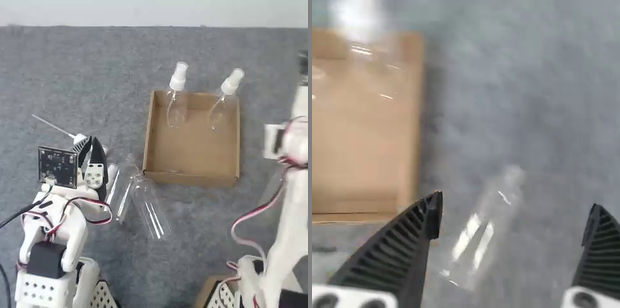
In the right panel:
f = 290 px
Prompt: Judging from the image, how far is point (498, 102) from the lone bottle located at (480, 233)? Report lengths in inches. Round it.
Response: 5 in

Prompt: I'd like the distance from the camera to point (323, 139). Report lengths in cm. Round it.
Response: 28 cm

